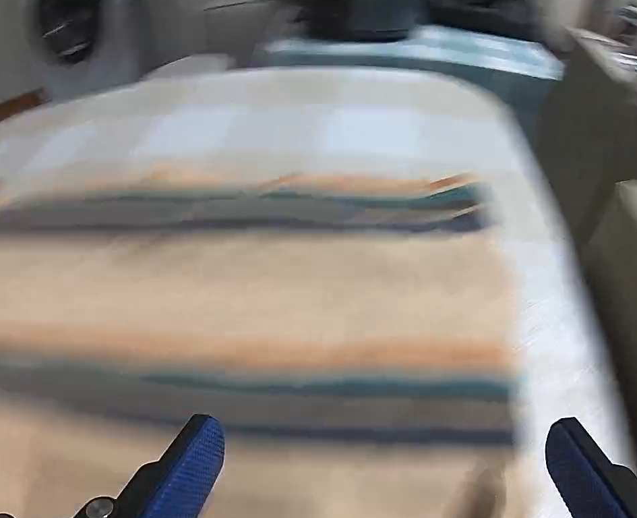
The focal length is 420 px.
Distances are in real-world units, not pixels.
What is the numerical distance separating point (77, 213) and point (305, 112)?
199 mm

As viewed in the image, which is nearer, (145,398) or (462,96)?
(145,398)

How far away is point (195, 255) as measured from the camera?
0.218 m

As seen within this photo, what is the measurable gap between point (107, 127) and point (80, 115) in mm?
81

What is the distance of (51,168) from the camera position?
31.7 centimetres

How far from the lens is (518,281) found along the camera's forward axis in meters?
0.192

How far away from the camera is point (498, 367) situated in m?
0.158

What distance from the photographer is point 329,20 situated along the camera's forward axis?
0.756 m

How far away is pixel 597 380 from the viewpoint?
5.86 inches

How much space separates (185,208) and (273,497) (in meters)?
0.177

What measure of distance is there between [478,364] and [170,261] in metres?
0.166

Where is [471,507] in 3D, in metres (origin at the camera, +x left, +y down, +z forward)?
(-0.052, 0.088, 0.120)

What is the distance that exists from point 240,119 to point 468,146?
0.187m

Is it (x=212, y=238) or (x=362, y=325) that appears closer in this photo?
(x=362, y=325)

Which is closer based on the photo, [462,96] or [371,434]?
[371,434]

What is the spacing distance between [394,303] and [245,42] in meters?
1.544

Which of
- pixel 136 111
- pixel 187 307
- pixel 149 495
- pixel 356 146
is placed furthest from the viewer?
pixel 136 111

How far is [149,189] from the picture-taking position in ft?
0.885

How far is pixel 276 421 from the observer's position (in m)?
0.152

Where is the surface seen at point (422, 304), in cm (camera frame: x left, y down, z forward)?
(-4.7, 2.0, 18.2)

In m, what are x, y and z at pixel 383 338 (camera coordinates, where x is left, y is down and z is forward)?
(-0.028, 0.034, 0.171)

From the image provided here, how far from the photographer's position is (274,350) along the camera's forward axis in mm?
172

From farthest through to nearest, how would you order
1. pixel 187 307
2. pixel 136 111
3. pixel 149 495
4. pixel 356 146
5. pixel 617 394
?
pixel 136 111, pixel 356 146, pixel 187 307, pixel 617 394, pixel 149 495
